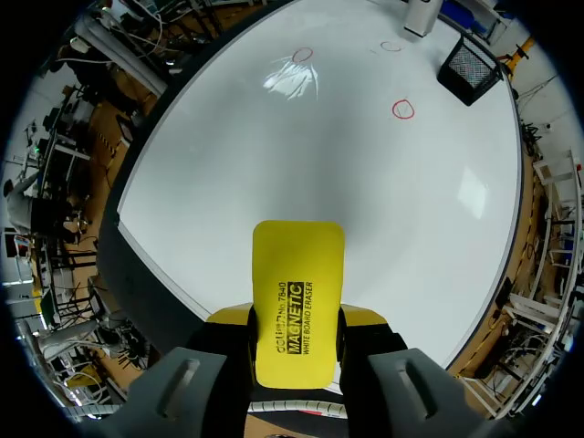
Give me the depth of the eraser at column 298, row 306. Use millimeters.
89 millimeters.
Estimate the distance between the camera and point column 379, row 165. Use millimeters.
186 millimeters.
From this vantage point, how far off is point column 279, row 217, in millimeters?
195 millimeters.
the depth at point column 273, row 72, in millimeters?
204 millimeters.
How far from point column 273, row 72 is point column 186, row 188, in millimeters?
195 millimeters.
When you look at this picture and think about how far things are from the camera, which would you say is nearer, point column 432, row 280 or point column 186, row 188?
Point column 432, row 280.
Looking at this photo, what's the depth of point column 396, row 234, in millimeters?
181 millimeters.
